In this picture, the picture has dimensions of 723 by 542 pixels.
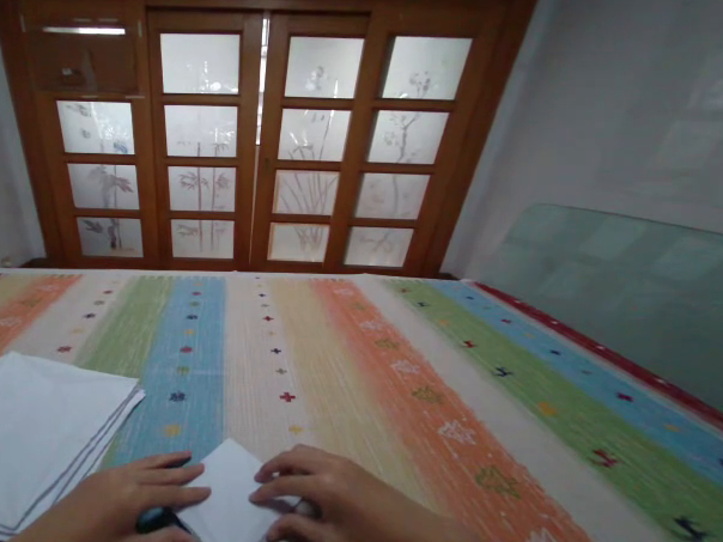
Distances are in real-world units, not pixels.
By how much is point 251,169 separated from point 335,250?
0.948 m

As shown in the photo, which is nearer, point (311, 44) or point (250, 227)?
point (311, 44)

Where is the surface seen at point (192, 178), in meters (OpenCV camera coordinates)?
(-0.989, -0.739, 2.033)

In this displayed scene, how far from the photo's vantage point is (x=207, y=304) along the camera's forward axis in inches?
28.69

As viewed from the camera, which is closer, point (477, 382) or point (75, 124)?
point (477, 382)

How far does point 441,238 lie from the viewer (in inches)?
108.98

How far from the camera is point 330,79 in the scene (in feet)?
6.487

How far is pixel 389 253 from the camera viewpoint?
2.747 m

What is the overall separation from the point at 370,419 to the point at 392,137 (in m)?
2.145

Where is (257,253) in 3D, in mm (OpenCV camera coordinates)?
(-708, -154, 2523)

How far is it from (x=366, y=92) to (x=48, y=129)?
1797mm

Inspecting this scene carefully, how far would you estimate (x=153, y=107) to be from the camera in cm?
172.6

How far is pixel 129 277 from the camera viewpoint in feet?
2.598

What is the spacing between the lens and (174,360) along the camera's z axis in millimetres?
530

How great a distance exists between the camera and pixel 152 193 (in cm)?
201.0

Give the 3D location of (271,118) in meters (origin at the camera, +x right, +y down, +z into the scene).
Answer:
(-0.486, -1.134, 1.995)

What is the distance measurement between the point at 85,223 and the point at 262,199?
47.59 inches

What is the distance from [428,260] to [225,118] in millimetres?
1804

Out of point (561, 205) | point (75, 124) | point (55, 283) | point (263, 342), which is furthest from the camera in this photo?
point (561, 205)

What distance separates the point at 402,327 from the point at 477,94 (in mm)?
2032

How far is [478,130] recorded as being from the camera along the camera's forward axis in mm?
2375

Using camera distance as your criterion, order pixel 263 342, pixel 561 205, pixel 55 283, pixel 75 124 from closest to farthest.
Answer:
1. pixel 263 342
2. pixel 55 283
3. pixel 75 124
4. pixel 561 205

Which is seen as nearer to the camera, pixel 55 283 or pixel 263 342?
pixel 263 342
